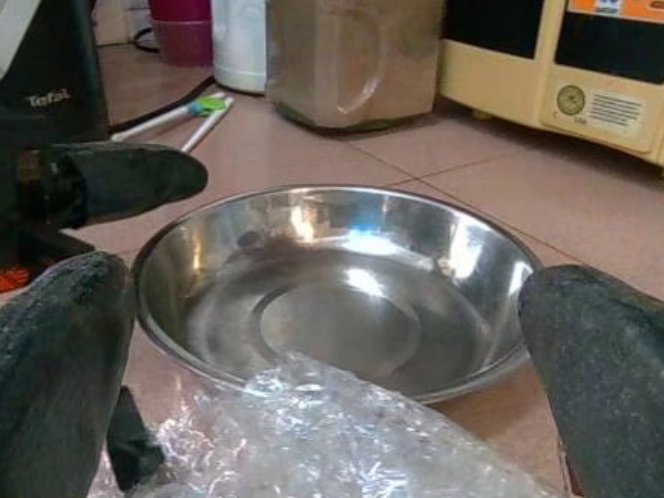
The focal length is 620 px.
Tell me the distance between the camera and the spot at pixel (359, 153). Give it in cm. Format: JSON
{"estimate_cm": 43.3}
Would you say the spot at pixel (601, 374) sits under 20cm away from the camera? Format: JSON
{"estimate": true}
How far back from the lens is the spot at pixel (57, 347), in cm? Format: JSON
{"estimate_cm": 7.0}
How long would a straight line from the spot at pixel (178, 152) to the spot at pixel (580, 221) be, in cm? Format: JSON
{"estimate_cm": 22.2}
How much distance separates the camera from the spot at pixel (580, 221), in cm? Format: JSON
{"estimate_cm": 35.0}
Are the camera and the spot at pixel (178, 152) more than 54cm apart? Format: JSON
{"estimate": false}
